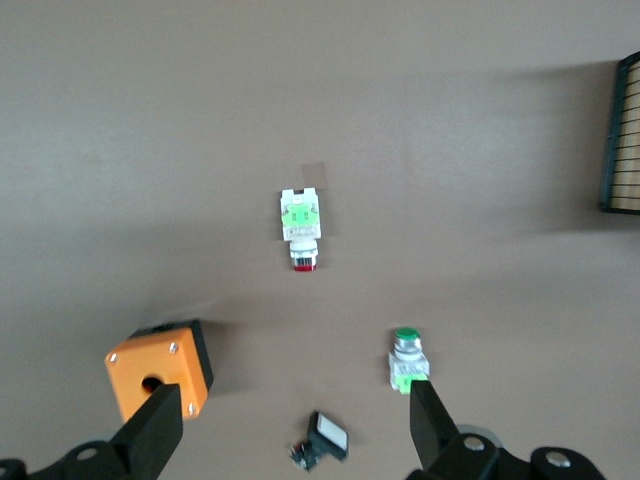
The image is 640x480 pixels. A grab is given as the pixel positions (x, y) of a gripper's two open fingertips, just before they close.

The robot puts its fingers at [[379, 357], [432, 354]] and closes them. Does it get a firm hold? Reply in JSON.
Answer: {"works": true}

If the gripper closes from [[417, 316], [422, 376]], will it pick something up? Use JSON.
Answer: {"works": true}

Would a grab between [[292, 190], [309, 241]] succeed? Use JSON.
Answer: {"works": false, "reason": "too_narrow"}

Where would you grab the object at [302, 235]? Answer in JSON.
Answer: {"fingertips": [[274, 232], [329, 227]]}

